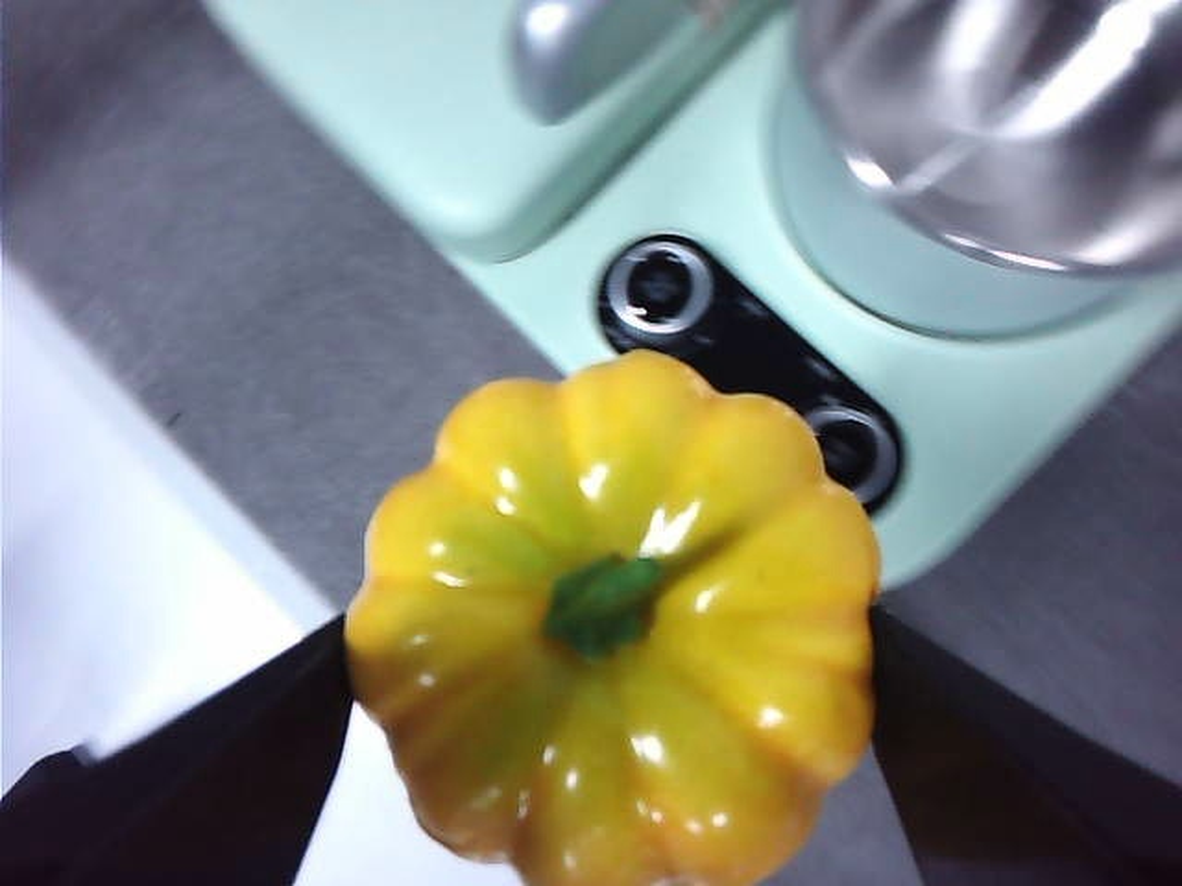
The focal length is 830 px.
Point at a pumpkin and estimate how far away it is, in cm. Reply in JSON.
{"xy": [614, 615], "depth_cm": 10.8}
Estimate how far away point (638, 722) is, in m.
0.104
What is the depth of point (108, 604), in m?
0.381
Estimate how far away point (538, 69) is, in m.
0.261
